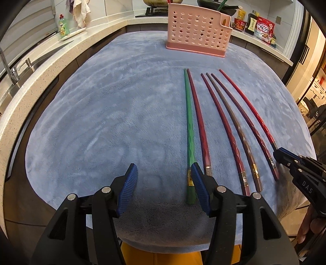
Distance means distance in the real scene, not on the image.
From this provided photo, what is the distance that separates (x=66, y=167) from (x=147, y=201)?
4.55 inches

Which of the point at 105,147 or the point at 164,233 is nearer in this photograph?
the point at 164,233

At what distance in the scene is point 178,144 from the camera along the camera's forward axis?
149 millimetres

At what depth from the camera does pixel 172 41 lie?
0.285 meters

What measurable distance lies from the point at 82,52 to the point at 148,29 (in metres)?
0.512

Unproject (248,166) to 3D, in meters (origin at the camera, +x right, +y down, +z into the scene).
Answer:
(0.113, 0.046, 0.133)

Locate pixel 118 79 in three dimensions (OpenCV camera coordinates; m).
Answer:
(-0.087, -0.101, 0.214)

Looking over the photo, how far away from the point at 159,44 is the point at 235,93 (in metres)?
0.281

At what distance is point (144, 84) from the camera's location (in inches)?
8.11

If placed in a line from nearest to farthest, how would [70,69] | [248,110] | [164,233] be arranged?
[164,233] → [248,110] → [70,69]

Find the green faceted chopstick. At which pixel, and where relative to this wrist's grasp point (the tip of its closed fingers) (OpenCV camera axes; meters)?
[188,122], offset (0.034, -0.048, 0.034)

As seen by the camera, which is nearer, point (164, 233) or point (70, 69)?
point (164, 233)

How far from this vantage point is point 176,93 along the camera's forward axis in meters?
0.195

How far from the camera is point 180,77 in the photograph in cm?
22.2

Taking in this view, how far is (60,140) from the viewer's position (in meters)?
0.143

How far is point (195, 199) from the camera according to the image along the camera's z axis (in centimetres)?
11.6

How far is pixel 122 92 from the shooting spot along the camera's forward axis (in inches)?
7.60

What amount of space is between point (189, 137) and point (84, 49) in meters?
0.441
